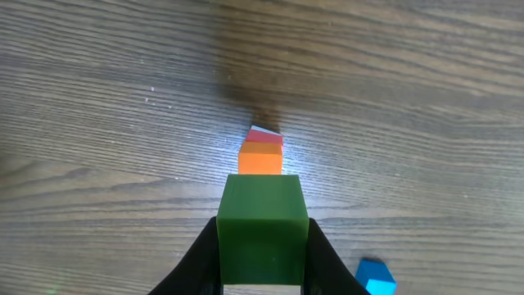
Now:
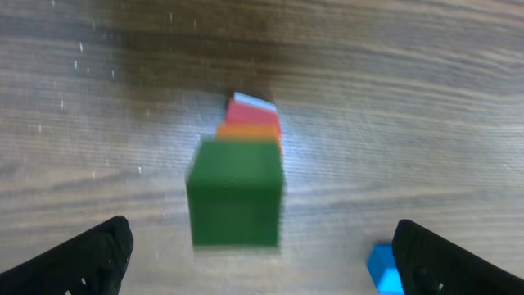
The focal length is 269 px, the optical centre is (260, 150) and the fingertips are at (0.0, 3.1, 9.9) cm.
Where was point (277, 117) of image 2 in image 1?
[281, 144]
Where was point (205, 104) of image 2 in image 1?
[230, 132]
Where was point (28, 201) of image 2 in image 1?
[90, 198]
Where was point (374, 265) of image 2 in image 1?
[361, 278]
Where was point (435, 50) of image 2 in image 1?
[397, 103]
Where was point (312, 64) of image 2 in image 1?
[308, 108]
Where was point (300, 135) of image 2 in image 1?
[299, 160]
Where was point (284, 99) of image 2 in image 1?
[287, 132]
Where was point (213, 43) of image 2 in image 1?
[240, 90]
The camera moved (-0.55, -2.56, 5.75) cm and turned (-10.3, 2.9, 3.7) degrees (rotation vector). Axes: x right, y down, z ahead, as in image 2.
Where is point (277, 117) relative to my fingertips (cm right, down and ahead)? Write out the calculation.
Same point in image 1: (281, 144)
Lens distortion: small
Without the rotation = (281, 144) rotated by (10.3, -2.9, -3.7) degrees = (266, 94)
Disparity in y = 94 - 117 = -23 px
Pixels from centre = 94 - 150 = -56 px
Depth = (focal length · move down - pixels from centre · move ahead) / disparity = (269 · (-2.56) - (-56) · 5.75) / (-23) = (-688.64 - (-322)) / (-23) = -366.64 / (-23) = 15.9 cm
Right of the camera = (x - centre x) · depth / focal length = (277 - 260) · 15.9 / 269 = 1.0 cm
Down from the camera = (y - centre y) · depth / focal length = (117 - 150) · 15.9 / 269 = -2.0 cm
From the fingertips = (right, down, depth) - fingertips = (1.0, -2.0, 15.9) - (0.0, 3.1, 9.9) = (1.0, -5.1, 6.0) cm
Is that point where the fingertips would close? no
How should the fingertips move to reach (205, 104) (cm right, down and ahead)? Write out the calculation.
Same point in image 1: (230, 132)
Lens distortion: small
Without the rotation = (230, 132) rotated by (10.3, -2.9, -3.7) degrees = (212, 85)
Disparity in y = 85 - 104 = -19 px
Pixels from centre = 85 - 150 = -65 px
Depth = (focal length · move down - pixels from centre · move ahead) / disparity = (269 · (-2.56) - (-65) · 5.75) / (-19) = (-688.64 - (-373.75)) / (-19) = -314.89 / (-19) = 16.6 cm
Right of the camera = (x - centre x) · depth / focal length = (205 - 260) · 16.6 / 269 = -3.4 cm
Down from the camera = (y - centre y) · depth / focal length = (104 - 150) · 16.6 / 269 = -2.8 cm
From the fingertips = (right, down, depth) - fingertips = (-3.4, -2.8, 16.6) - (0.0, 3.1, 9.9) = (-3.4, -5.9, 6.7) cm
Is that point where the fingertips would close? no
